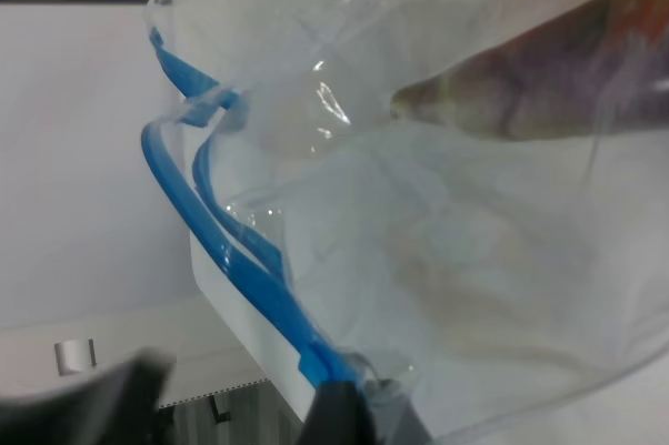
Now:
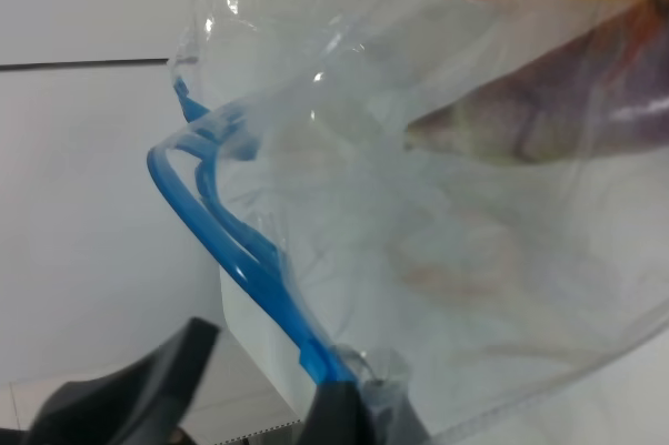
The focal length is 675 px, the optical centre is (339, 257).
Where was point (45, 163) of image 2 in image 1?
[6, 110]
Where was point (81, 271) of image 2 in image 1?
[44, 224]
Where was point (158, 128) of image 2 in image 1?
[127, 76]
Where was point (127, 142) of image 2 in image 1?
[94, 90]
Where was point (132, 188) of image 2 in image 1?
[99, 139]
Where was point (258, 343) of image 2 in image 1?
[228, 304]
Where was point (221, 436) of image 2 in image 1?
[188, 394]
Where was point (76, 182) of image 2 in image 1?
[39, 131]
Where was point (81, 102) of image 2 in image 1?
[46, 46]
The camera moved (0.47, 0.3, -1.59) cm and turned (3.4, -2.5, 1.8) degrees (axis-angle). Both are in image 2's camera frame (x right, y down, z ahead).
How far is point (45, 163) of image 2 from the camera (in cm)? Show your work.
In image 1: (6, 110)
Lens distortion: small
Corrected for the turn = (6, 110) rotated by (-3.4, 2.5, -1.8) degrees = (41, 164)
Shift in x = 41 − 45 = -4 px, too small to triangulate
Depth by eye ≈ 78.5 cm
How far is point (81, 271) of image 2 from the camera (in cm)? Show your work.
In image 1: (44, 224)
Lens distortion: small
Corrected for the turn = (44, 224) rotated by (-3.4, 2.5, -1.8) degrees = (78, 273)
Shift in x = 78 − 81 = -3 px, too small to triangulate
Depth by eye ≈ 85.3 cm
